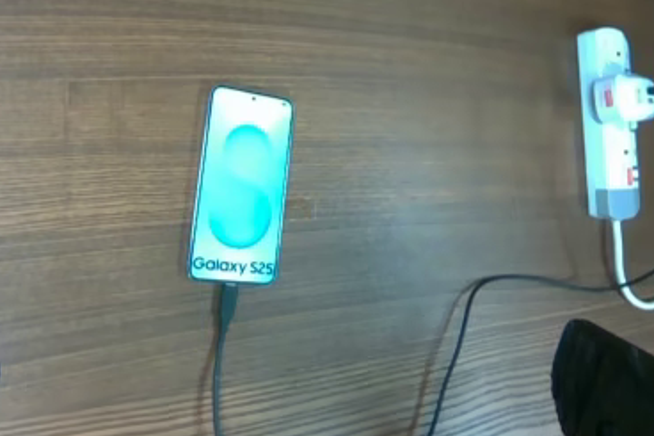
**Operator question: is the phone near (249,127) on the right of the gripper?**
no

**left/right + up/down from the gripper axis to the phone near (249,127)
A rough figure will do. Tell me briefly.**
The gripper should go 3 cm left and 11 cm down.

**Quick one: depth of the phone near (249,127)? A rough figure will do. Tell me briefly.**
About 45 cm from the camera.

